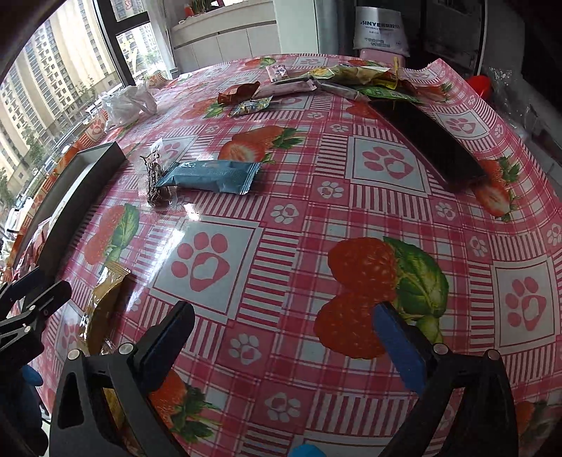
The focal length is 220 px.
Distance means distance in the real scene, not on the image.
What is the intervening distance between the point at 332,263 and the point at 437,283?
7.0 cm

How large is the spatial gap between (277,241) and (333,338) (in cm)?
6.8

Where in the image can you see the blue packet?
(214, 176)

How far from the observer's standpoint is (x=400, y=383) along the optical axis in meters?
0.085

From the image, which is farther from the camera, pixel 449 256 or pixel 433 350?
pixel 449 256

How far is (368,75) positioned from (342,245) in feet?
0.932

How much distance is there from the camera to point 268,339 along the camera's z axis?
10.9 centimetres

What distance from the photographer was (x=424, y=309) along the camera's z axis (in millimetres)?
103

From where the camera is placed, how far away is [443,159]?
0.494 ft

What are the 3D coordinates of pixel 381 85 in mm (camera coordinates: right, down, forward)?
(151, -238, 244)

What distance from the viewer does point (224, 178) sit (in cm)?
16.1

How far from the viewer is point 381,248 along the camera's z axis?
0.126 m

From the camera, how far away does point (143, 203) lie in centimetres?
18.1

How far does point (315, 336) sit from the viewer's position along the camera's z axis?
10.7cm

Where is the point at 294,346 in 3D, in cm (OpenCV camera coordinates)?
(0.6, 5.6, 10.5)

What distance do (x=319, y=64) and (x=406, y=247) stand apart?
1.422 feet

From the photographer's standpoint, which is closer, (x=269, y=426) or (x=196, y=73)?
(x=269, y=426)

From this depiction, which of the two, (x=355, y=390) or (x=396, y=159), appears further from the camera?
(x=396, y=159)
